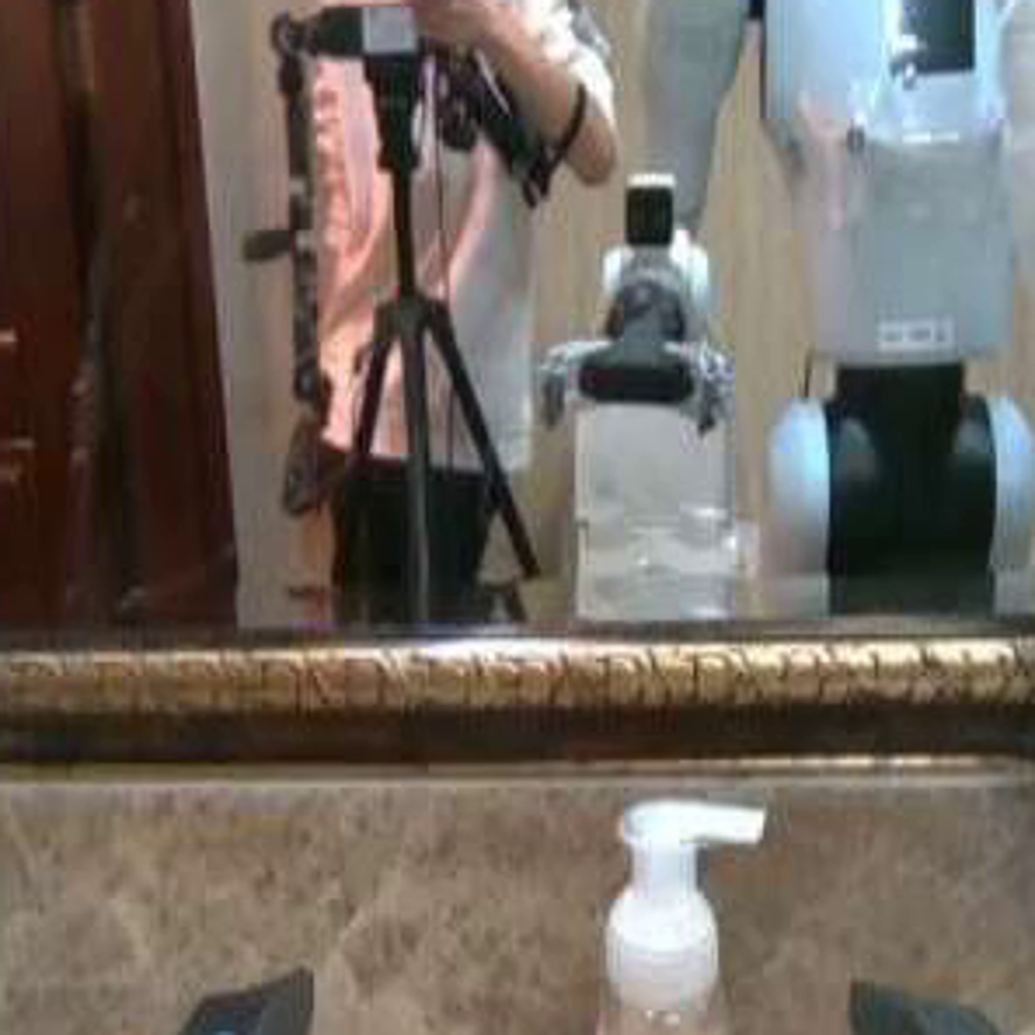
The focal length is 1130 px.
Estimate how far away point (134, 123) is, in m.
1.713
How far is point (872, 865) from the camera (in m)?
0.480
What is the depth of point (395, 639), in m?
0.491
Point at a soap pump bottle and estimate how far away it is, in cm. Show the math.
Location: (663, 1029)
Endpoints: (607, 962), (718, 975)
Size in the image = sqrt((718 - 607)^2 + (975 - 962)^2) = 112 px
Physical size: about 3.9 cm
Distance from the camera = focal length * physical size / size in the image = 1130 * 3.9 / 112 = 39.3 cm
